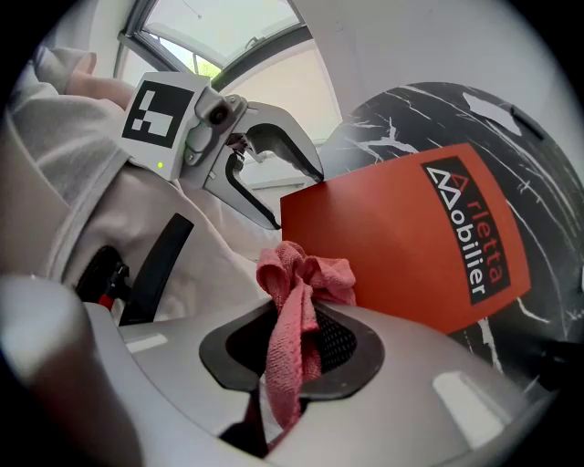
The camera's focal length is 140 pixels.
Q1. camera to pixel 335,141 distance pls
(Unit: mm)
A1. 206 millimeters

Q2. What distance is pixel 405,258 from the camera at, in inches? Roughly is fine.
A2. 4 inches

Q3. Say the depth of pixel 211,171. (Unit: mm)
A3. 121 millimeters

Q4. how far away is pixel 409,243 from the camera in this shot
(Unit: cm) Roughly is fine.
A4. 9 centimeters

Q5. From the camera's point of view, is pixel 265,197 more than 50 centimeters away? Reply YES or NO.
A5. YES

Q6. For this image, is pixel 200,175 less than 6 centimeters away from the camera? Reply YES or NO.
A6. NO

